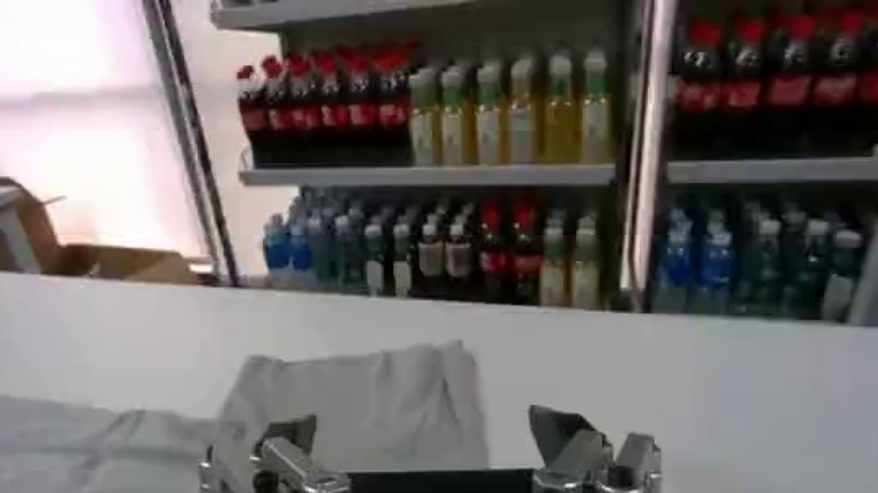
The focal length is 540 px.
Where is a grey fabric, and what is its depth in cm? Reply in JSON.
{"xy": [390, 400], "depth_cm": 37.1}
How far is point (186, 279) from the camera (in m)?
2.17
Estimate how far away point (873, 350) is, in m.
0.37
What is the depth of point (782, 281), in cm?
108.7
